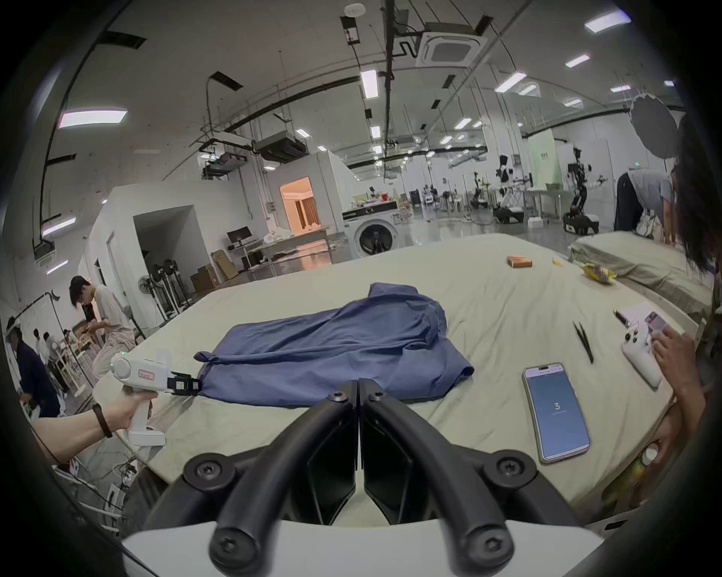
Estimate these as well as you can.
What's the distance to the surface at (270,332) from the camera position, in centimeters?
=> About 56.0 centimeters.
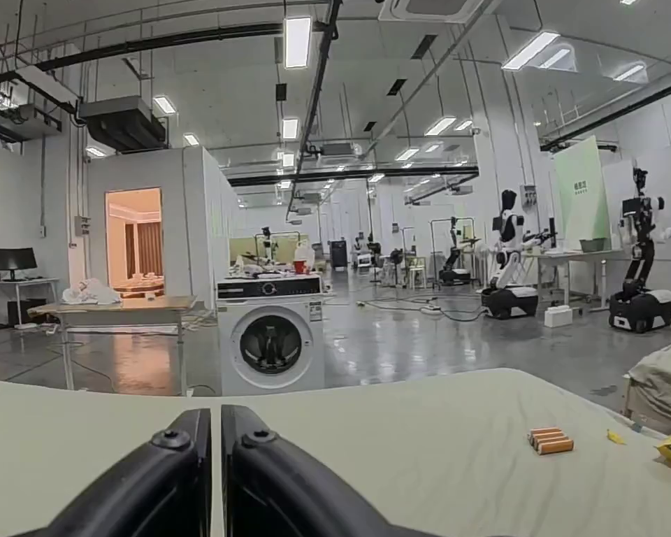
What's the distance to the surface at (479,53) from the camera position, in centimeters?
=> About 703.5 centimeters.
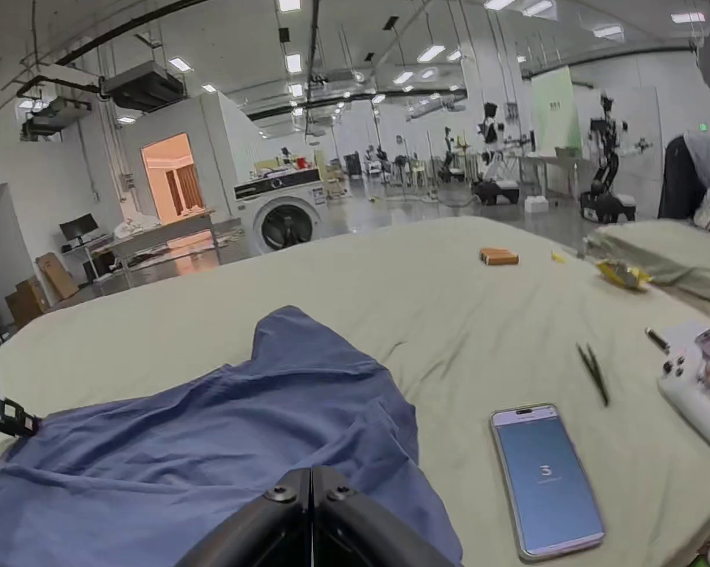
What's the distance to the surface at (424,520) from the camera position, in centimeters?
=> About 19.0 centimeters.
